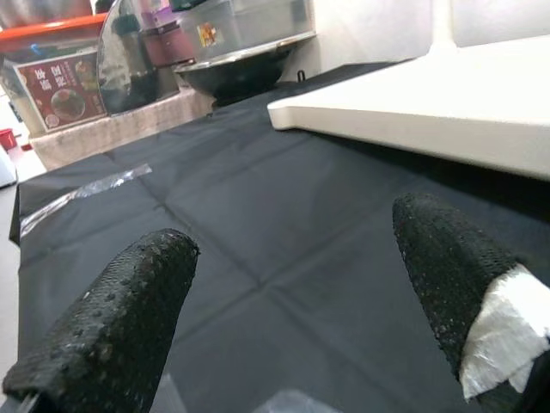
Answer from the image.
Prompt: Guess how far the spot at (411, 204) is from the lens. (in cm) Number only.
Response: 9.3

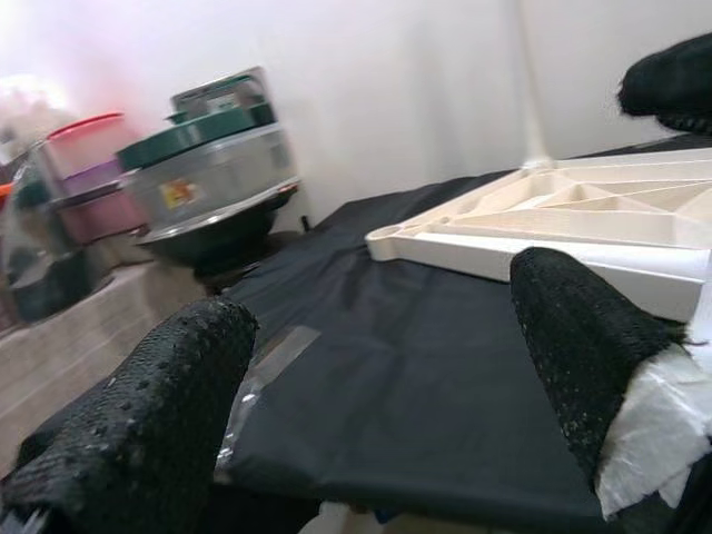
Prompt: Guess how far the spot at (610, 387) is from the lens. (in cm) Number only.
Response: 6.8

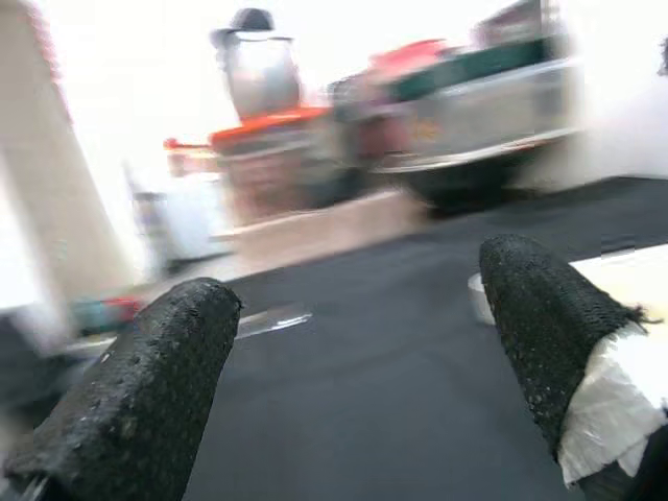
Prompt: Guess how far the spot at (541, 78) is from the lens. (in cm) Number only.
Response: 80.6

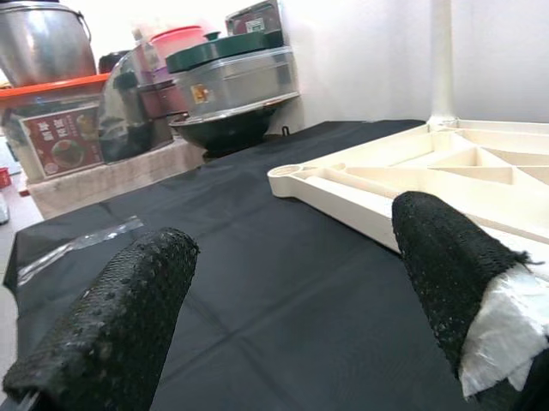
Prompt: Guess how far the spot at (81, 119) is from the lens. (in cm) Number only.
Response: 110.4

